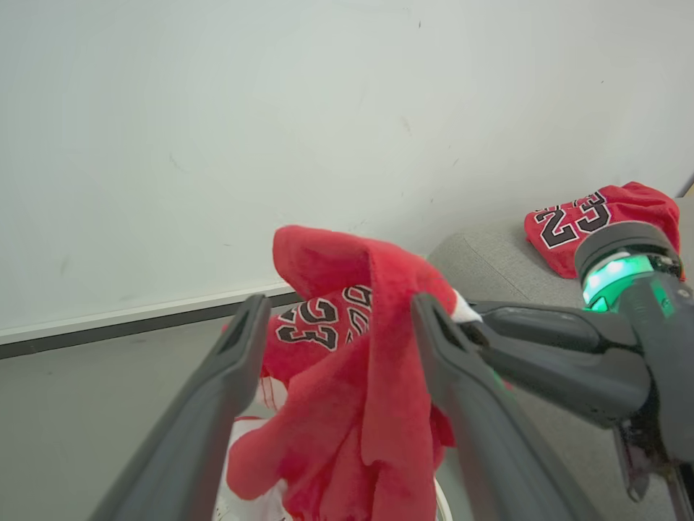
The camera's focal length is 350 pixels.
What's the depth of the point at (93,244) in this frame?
About 23.2 in

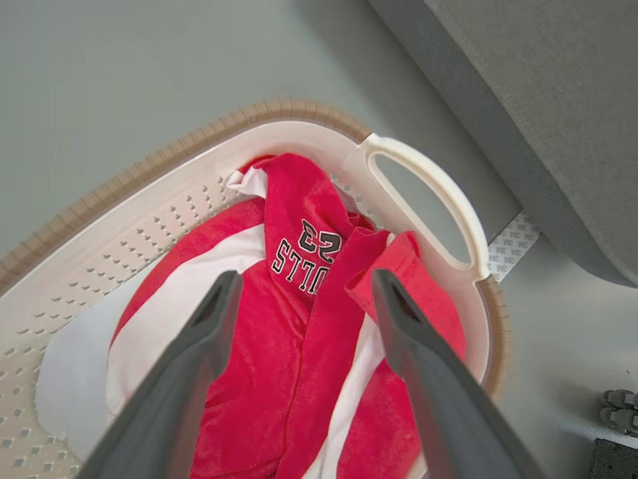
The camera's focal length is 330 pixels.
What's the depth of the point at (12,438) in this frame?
About 6.8 in

